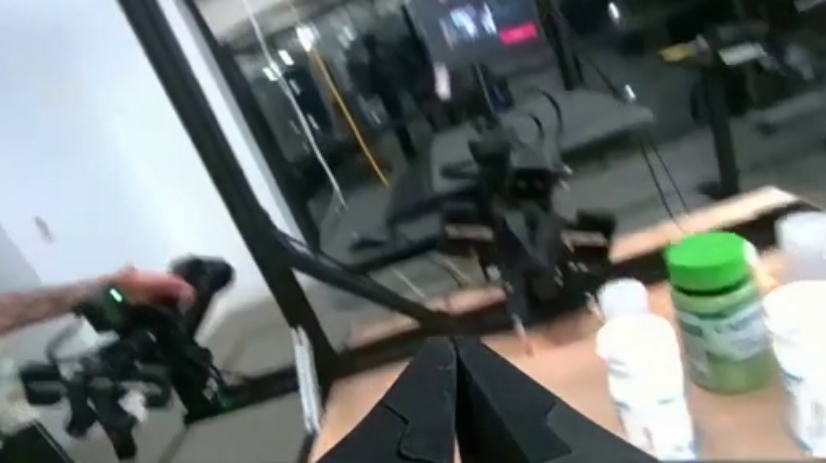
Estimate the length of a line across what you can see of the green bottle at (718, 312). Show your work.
Actual span ≈ 10.3 cm
Edges: (701, 233), (737, 393)
Span in pixels = √((737 - 701)² + (393 - 233)²) = 164 px
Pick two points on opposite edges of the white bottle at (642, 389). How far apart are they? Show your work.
Actual span ≈ 3.8 cm
Edges: (613, 395), (685, 382)
Span in pixels = √((685 - 613)² + (395 - 382)²) = 73 px
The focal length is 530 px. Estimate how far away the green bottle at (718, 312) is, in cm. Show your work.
Depth = focal length · actual span / span in pixels = 530 · 10.3 / 164 = 33.3 cm
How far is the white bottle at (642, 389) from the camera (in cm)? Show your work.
Depth = focal length · actual span / span in pixels = 530 · 3.8 / 73 = 27.6 cm
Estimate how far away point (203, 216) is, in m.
3.39
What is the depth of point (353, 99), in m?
3.49
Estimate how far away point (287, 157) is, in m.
3.72
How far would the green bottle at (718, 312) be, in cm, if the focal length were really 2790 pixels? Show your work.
Depth = focal length · actual span / span in pixels = 2790 · 10.3 / 164 = 175.2 cm
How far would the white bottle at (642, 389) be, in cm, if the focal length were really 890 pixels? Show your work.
Depth = focal length · actual span / span in pixels = 890 · 3.8 / 73 = 46.3 cm
